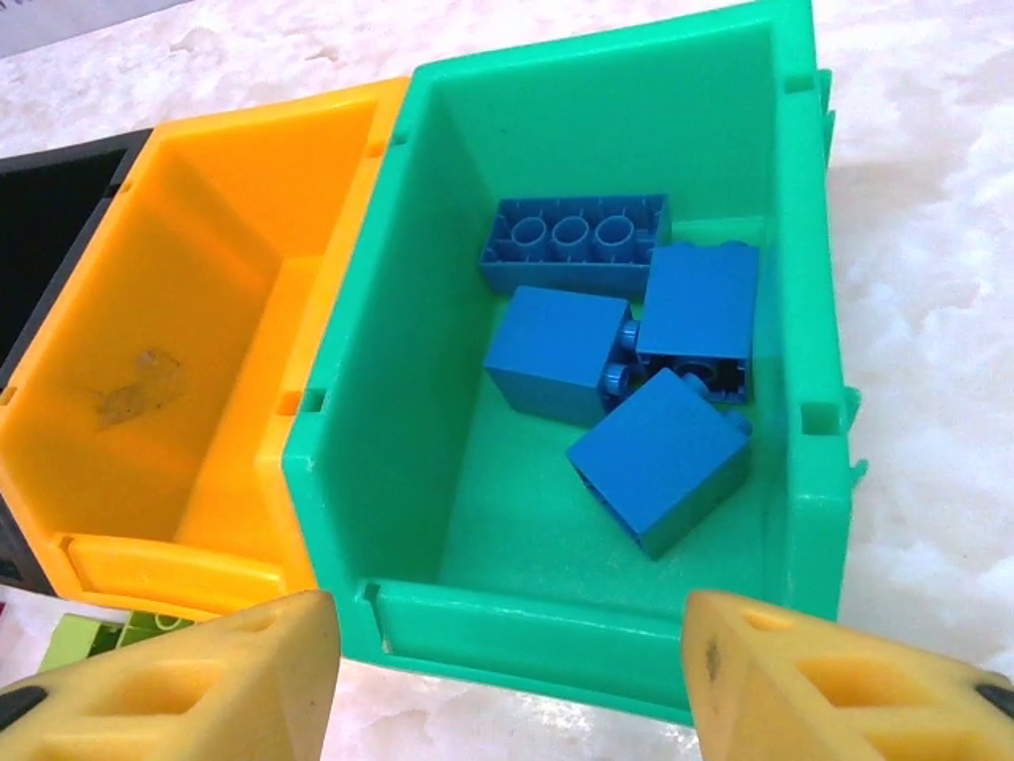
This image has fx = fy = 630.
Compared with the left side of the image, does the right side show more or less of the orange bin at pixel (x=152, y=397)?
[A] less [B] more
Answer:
A
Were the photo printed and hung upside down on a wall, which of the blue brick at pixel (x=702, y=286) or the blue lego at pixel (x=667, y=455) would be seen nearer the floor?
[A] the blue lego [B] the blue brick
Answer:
B
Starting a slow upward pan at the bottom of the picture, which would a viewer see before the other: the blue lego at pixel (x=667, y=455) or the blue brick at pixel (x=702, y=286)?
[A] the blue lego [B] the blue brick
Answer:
A
